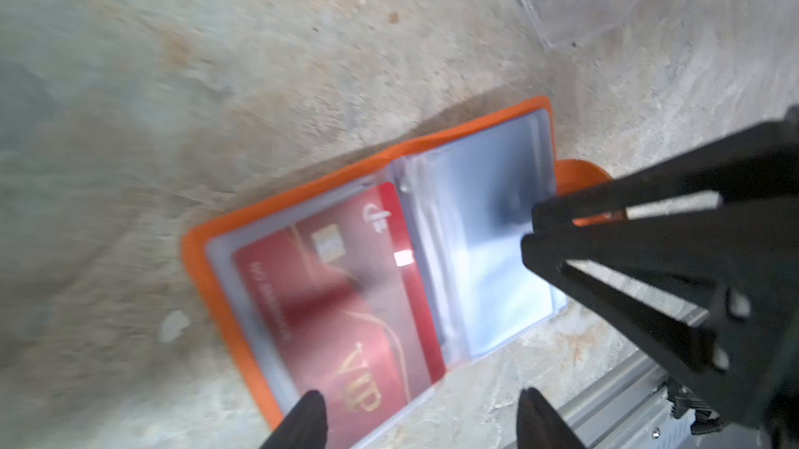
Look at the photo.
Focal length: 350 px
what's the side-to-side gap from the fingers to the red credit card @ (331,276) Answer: Left: 28 millimetres
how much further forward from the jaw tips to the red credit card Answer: Around 33 millimetres
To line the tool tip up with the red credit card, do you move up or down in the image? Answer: Up
